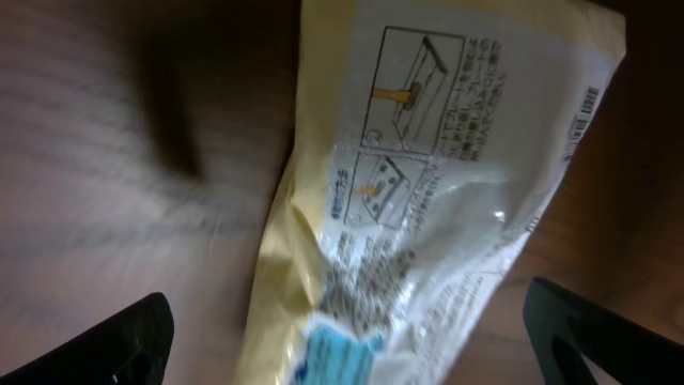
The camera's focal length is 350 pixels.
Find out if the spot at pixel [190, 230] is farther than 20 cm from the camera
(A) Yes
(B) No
B
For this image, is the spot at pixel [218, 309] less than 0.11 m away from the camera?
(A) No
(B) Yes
A
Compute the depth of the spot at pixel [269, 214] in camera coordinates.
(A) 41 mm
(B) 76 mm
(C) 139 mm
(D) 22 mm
C
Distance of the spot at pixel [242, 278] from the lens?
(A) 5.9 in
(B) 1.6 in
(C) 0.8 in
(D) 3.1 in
A
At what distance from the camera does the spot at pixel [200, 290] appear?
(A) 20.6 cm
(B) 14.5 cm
B
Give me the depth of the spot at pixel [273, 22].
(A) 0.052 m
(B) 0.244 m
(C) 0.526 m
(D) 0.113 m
D
